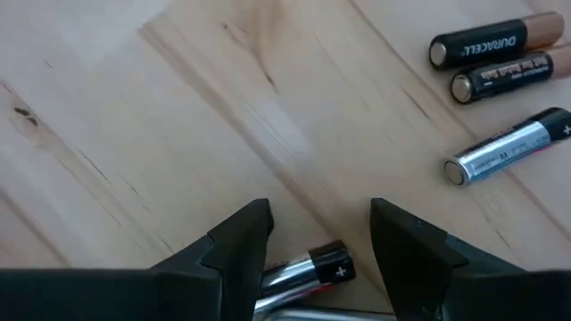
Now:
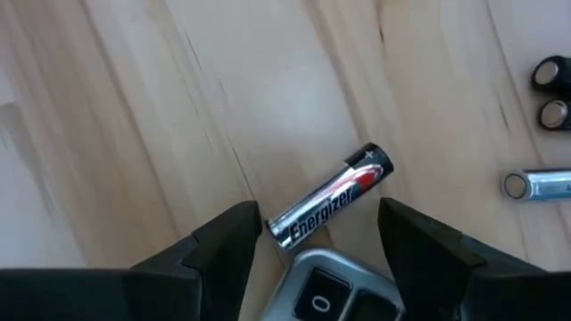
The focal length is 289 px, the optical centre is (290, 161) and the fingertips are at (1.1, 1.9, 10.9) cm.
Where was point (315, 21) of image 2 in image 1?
[202, 89]
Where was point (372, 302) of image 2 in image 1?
out of view
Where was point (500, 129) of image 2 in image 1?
[419, 120]
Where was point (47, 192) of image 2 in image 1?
out of view
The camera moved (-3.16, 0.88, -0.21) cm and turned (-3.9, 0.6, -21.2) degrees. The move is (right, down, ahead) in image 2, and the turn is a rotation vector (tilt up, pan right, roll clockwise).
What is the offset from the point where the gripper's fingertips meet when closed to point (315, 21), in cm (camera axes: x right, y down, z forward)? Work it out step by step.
Same point in image 1: (202, 89)
Lens distortion: small
With the camera's turn undone = (202, 89) rotated by (3.9, -0.6, 21.2) degrees = (233, 39)
Disparity in x = 233 - 315 = -82 px
Pixels from centre = 233 - 290 = -57 px
Depth = (focal length × move right - pixels from centre × move ahead) / disparity = (289 × (-3.16) - (-57) × (-0.21)) / (-82) = (-913.24 - 11.97) / (-82) = -925.21 / (-82) = 11.3 cm
Right of the camera = (x - centre x) × depth / focal length = (315 - 290) × 11.3 / 289 = 1.0 cm
Down from the camera = (y - centre y) × depth / focal length = (21 - 161) × 11.3 / 289 = -5.5 cm
From the fingertips = (right, down, depth) - fingertips = (1.0, -5.5, 11.3) - (1.1, 1.9, 10.9) = (-0.1, -7.4, 0.4) cm
Between the fingers? no
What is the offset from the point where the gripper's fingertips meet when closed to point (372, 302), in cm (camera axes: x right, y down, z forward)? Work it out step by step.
Same point in image 1: out of view, so can't triangulate
Depth ≈ 9.7 cm
Right of the camera = (x - centre x) × depth / focal length = (372 - 290) × 9.7 / 289 = 2.8 cm
Down from the camera = (y - centre y) × depth / focal length = (302 - 161) × 9.7 / 289 = 4.7 cm
From the fingertips = (right, down, depth) - fingertips = (2.8, 4.7, 9.7) - (1.1, 1.9, 10.9) = (1.7, 2.8, -1.2) cm
Between the fingers? no
